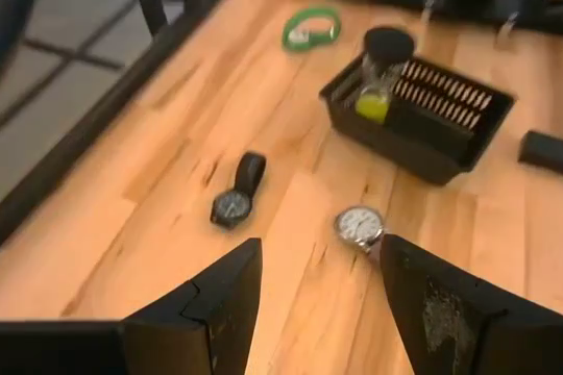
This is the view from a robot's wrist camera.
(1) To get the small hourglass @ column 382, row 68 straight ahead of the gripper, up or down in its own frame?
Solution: up
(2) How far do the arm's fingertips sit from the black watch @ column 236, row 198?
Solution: 0.213 m
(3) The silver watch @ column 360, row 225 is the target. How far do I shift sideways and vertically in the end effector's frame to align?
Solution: 0.046 m right, 0.073 m down
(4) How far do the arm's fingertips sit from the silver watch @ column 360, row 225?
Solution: 0.189 m
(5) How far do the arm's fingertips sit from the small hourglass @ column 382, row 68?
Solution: 0.241 m
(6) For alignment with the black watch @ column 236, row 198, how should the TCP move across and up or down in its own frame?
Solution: 0.064 m left, 0.058 m down
